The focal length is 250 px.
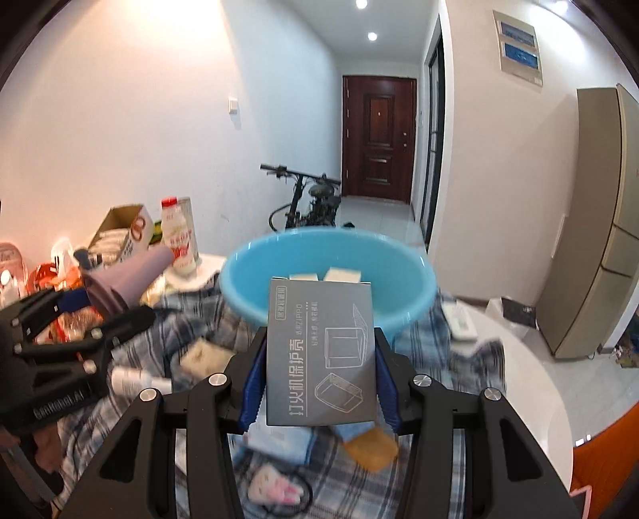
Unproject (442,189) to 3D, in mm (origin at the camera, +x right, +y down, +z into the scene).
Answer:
(789, -511, 1370)

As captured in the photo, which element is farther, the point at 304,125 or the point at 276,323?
the point at 304,125

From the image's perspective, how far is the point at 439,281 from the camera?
5.064ft

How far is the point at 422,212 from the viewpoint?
288.7 cm

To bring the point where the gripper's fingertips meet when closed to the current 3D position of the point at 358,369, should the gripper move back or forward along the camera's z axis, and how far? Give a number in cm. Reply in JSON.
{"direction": "back", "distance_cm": 3.4}

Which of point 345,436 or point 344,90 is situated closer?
point 345,436

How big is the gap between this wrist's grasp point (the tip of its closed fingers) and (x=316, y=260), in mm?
348

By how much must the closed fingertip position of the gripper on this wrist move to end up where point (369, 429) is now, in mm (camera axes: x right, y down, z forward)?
(54, 141, 96)

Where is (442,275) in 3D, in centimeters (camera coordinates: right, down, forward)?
(83.4, 4.4, 151.8)

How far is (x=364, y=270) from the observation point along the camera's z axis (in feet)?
1.48

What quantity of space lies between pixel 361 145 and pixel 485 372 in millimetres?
3948

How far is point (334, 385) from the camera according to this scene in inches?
3.59

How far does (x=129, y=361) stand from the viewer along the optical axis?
26.4cm

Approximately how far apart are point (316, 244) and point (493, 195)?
4.324 ft

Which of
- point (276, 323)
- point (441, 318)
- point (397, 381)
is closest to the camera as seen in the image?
point (397, 381)

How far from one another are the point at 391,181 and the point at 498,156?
109.21 inches

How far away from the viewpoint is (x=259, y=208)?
1.71 metres

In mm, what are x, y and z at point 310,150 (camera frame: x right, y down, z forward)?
(-100, -1279, 2419)

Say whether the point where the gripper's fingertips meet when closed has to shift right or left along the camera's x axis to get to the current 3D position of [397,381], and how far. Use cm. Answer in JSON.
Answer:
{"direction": "right", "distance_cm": 2.6}

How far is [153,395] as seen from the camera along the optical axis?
2.34 inches

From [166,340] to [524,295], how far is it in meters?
2.04

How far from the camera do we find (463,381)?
276mm

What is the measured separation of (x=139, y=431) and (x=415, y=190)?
12.770 ft

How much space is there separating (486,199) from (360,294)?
60.04 inches

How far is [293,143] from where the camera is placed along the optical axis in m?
2.01

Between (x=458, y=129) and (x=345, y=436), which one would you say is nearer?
(x=345, y=436)

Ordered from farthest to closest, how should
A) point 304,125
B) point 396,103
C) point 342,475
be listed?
point 396,103
point 304,125
point 342,475
